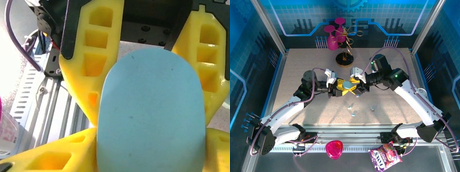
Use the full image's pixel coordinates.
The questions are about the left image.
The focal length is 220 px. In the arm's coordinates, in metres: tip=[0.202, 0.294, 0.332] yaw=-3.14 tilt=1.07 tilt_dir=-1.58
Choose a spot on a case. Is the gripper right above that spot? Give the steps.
Case: pixel (150, 124)
Where the gripper would land: (151, 139)
Gap right in the image ≈ -0.001 m
Gap up in the image ≈ 0.001 m
Image right, in the arm's axes = (cos(yaw), sin(yaw)) = (cos(-3.14), sin(-3.14)) = (-1.000, -0.002)
Image up, in the arm's axes = (-sin(yaw), cos(yaw)) = (0.002, -1.000)
Move = gap right × image right + gap up × image up = -0.001 × (-1.000, -0.002) + 0.001 × (0.002, -1.000) = (0.001, -0.001) m
Target = tip + move = (0.202, 0.294) + (0.001, -0.001) = (0.203, 0.293) m
Length of the move = √(0.001² + (-0.001)²) = 0.001 m
Lined up (within 0.02 m)? 0.001 < 0.02, so yes
